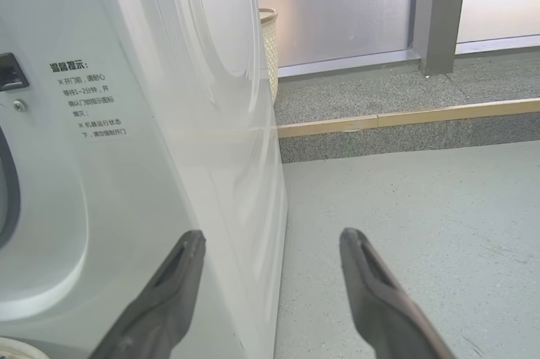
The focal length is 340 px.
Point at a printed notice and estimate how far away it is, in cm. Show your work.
Pixel: (82, 84)
Edges: (74, 60), (105, 140)
Size in pixels = sqrt((105 - 74)^2 + (140 - 60)^2) = 86 px
Physical size: about 4.9 cm
Distance from the camera = focal length * physical size / size in pixels = 340 * 4.9 / 86 = 19.4 cm
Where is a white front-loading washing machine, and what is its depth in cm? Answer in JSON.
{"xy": [58, 56], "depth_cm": 18.6}
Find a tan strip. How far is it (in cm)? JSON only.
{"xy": [524, 106], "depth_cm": 82.8}
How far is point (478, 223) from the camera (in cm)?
68.6
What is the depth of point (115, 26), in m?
0.176
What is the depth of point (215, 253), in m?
0.293
